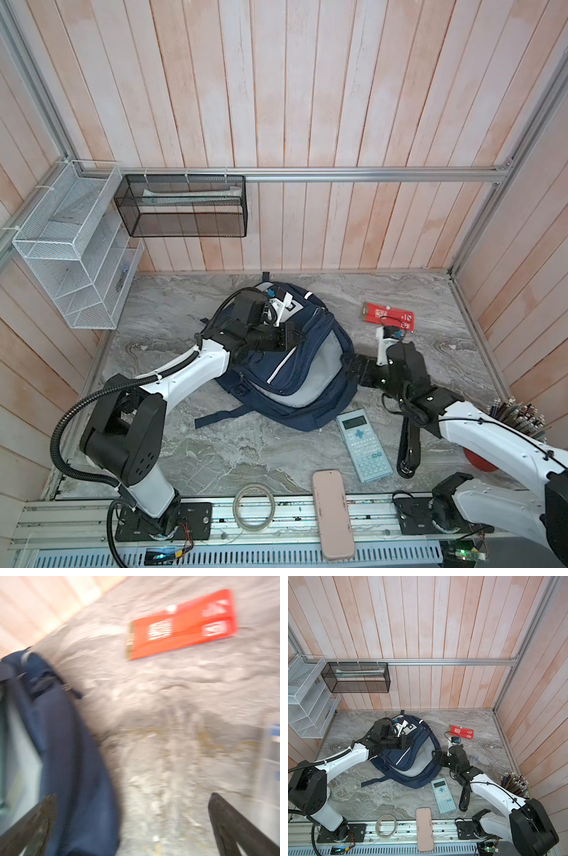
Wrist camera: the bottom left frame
Tell me which way, left or right, the TCP should go for the red packet @ (182, 624). Answer in a sentence.
=> Relative to the gripper, the red packet @ (182, 624) is on the right.
which way in the cam pic up or down so the jaws face the red packet @ (182, 624)
Answer in a sentence.
=> To line up on the red packet @ (182, 624), the camera view shows the gripper should go up.
Depth of the red packet @ (182, 624) from the viewer in inches? Answer in a sentence.
=> From the viewpoint of this photo, the red packet @ (182, 624) is 9.5in away.
